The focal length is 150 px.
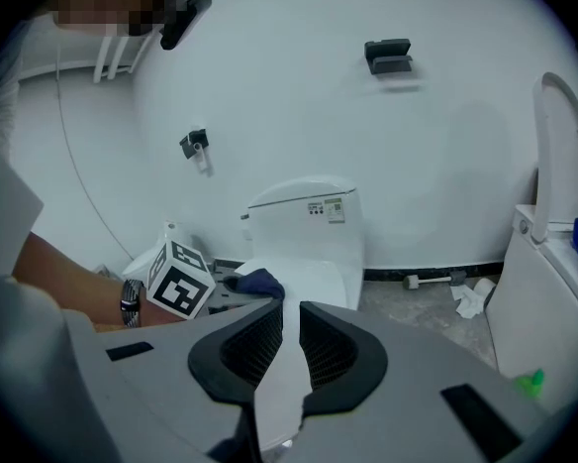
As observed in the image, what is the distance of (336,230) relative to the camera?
1.355ft

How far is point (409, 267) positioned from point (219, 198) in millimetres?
1269

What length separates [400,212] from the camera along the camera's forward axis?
57.5 centimetres

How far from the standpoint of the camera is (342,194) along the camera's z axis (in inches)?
14.47

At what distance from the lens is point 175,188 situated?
118.2 centimetres

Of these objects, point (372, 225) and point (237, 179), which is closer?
point (372, 225)

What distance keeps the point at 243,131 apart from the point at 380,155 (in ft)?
2.23

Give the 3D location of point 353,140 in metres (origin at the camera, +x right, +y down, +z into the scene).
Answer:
(0.265, -0.375, 0.525)

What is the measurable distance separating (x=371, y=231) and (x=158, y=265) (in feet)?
2.54

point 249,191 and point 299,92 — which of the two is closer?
point 299,92

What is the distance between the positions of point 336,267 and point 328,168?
44.1 cm

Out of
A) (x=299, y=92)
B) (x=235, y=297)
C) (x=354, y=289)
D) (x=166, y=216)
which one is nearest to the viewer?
(x=235, y=297)

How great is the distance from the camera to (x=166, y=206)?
1.42 metres

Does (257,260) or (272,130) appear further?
(272,130)

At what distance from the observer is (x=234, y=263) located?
1.27m

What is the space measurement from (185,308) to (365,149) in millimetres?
724

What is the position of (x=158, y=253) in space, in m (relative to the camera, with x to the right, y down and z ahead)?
(-0.197, 0.034, 0.184)

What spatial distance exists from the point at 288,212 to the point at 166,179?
4.813 ft

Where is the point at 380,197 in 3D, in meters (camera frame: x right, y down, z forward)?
(0.405, -0.149, 0.587)

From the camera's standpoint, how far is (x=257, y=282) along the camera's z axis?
0.832ft

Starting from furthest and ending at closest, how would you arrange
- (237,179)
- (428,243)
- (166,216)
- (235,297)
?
(166,216) > (237,179) > (428,243) > (235,297)

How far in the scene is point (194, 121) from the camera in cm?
76.9

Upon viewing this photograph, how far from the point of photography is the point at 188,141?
0.74m
